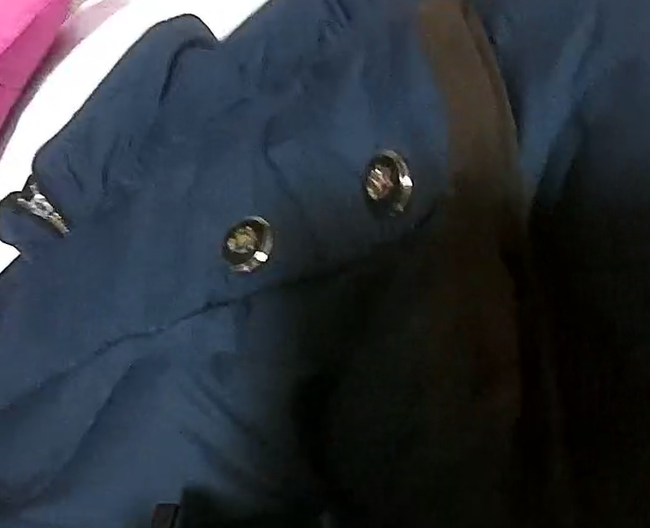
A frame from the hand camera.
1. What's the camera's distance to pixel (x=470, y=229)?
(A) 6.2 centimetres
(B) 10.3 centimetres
B
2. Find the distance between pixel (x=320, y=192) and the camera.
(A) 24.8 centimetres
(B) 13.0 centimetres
B
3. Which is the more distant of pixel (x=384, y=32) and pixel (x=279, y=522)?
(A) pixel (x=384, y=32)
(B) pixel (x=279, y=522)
A
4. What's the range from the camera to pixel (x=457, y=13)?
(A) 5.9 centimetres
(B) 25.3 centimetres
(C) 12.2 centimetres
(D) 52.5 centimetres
C
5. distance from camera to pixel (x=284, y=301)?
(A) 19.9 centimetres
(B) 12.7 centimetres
B
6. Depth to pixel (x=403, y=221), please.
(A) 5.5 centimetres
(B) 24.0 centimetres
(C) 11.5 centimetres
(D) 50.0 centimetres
C
